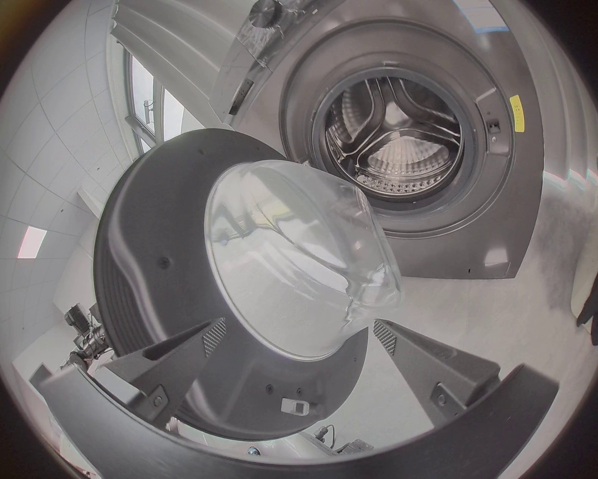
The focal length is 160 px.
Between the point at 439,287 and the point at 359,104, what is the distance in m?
0.663

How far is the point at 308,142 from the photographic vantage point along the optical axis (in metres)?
0.320

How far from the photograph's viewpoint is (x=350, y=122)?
0.488m

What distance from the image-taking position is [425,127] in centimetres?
35.2

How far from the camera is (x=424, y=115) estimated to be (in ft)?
1.070

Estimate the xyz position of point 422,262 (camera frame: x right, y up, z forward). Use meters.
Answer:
(0.375, -0.069, 0.419)

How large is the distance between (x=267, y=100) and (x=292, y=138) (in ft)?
0.326

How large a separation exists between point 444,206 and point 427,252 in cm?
17.0

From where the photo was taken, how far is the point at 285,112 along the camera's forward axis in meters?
0.278

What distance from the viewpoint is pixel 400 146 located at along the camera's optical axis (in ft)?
1.482

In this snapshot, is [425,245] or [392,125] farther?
[392,125]

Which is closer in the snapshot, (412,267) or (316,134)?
(316,134)

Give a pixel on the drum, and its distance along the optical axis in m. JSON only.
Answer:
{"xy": [399, 144], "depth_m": 0.450}

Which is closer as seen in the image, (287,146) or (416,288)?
(287,146)

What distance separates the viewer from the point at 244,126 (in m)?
0.349

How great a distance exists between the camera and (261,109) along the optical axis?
28.8 cm

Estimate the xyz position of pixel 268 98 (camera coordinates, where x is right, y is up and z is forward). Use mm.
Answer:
(-62, 285, 261)

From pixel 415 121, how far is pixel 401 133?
65 millimetres
